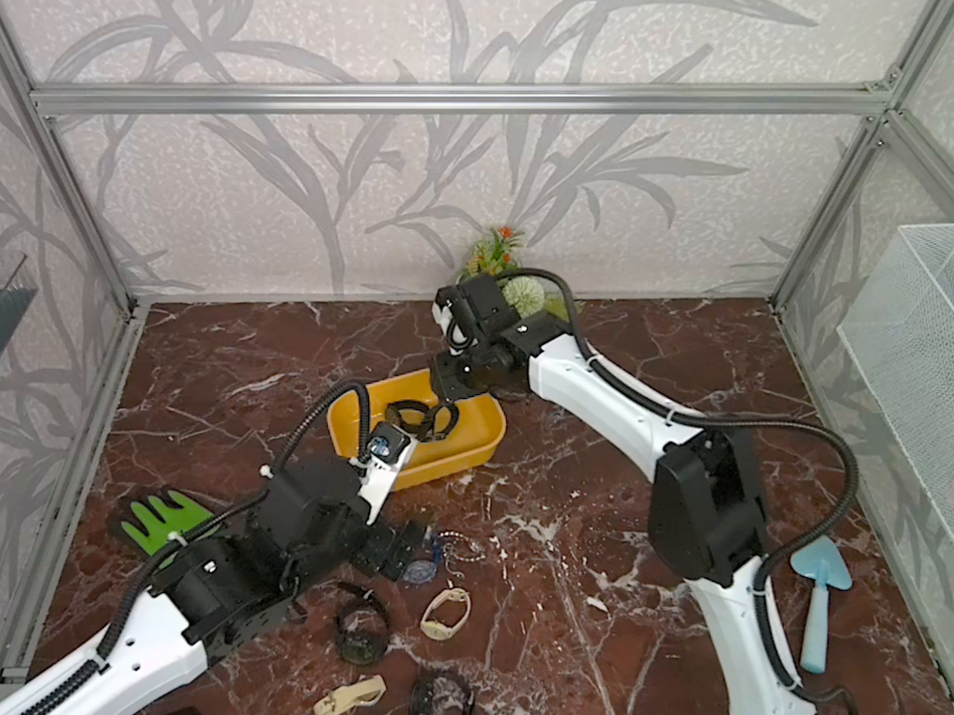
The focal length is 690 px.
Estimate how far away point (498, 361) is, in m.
0.731
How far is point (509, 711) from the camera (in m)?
0.810
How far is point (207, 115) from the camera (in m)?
1.004
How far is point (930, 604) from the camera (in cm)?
92.6
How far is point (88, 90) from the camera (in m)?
0.953
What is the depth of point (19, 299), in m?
0.762
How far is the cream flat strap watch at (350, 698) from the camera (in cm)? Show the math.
Physical span ≈ 8.8 cm
Opposite edges: (313, 713), (386, 684)
Span in the image = √((386 - 313)² + (713 - 684)²) = 79 px
Distance from the camera = focal length × physical span / span in the image = 690 × 8.8 / 79 = 76.9 cm
